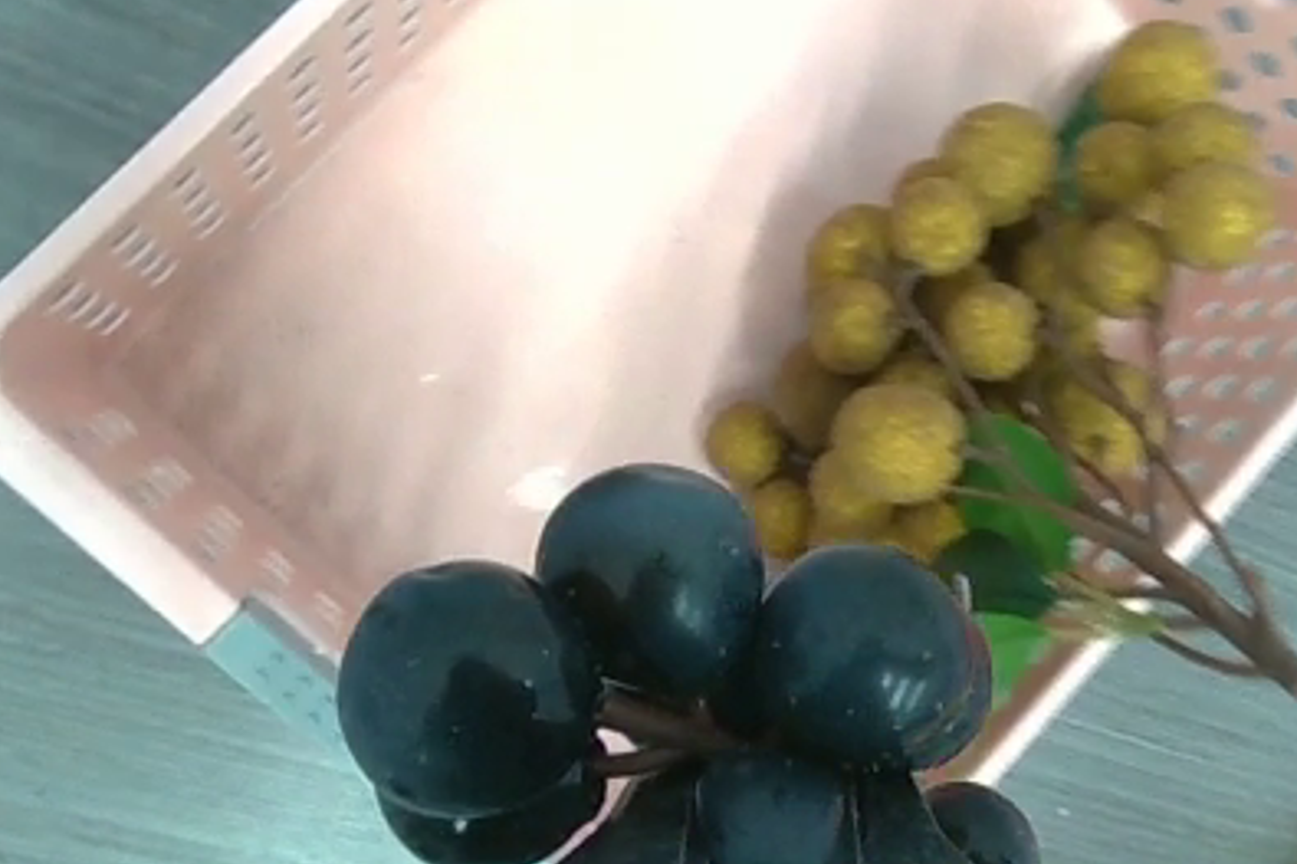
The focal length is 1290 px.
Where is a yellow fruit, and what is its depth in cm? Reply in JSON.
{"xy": [1216, 205], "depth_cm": 25.1}
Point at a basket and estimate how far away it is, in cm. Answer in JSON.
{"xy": [458, 254], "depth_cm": 31.5}
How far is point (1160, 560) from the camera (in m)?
0.248
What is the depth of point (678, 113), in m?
0.328
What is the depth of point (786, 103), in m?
0.338
